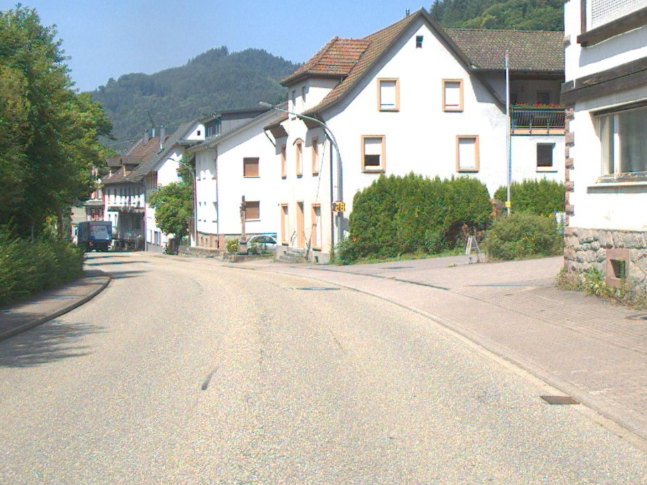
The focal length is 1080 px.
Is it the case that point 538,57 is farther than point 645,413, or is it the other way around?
point 538,57

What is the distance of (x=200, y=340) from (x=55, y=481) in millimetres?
8692

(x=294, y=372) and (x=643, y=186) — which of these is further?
(x=643, y=186)

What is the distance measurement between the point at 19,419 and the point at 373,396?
322 cm

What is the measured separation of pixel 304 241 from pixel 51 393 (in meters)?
46.8

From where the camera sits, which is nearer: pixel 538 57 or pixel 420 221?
pixel 420 221

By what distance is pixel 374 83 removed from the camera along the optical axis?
53.2 meters

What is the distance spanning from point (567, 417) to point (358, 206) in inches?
1545

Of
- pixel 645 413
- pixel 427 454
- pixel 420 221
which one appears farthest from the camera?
pixel 420 221

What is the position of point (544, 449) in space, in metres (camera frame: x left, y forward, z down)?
(-1.62, 7.89, 1.45)

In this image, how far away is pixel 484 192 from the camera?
4966cm

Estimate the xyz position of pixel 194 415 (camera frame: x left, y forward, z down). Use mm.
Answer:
(1086, 9167, 1394)

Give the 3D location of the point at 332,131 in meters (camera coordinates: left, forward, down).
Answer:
(-0.43, 52.70, -5.16)

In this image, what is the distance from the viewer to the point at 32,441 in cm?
833

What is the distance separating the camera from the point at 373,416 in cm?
914

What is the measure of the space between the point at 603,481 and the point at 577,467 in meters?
0.34

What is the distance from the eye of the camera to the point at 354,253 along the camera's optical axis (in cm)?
4877

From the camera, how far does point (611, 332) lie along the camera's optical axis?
14984 millimetres

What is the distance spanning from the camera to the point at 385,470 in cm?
708

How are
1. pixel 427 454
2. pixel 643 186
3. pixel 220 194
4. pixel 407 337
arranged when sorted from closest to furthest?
pixel 427 454, pixel 407 337, pixel 643 186, pixel 220 194

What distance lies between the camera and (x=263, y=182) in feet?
254

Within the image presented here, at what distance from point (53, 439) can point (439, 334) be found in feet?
29.1

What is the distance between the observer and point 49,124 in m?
38.7
